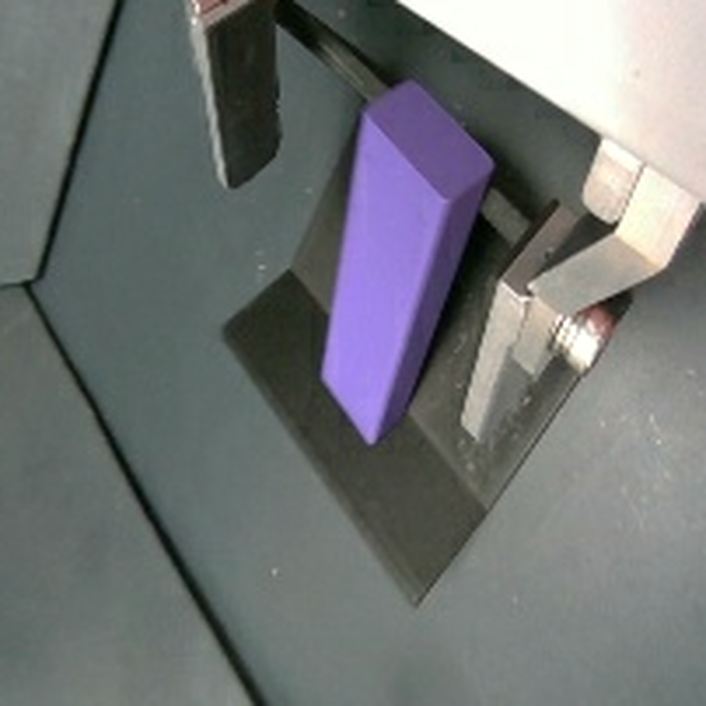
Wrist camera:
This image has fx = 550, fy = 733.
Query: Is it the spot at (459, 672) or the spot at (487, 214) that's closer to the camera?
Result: spot at (487, 214)
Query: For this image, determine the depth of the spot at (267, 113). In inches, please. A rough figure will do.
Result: 6
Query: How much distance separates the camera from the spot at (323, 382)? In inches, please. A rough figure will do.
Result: 9
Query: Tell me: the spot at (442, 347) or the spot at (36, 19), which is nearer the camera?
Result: spot at (442, 347)
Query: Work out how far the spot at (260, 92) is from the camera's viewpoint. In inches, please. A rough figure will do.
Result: 6
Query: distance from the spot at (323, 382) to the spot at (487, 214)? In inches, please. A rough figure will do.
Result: 4
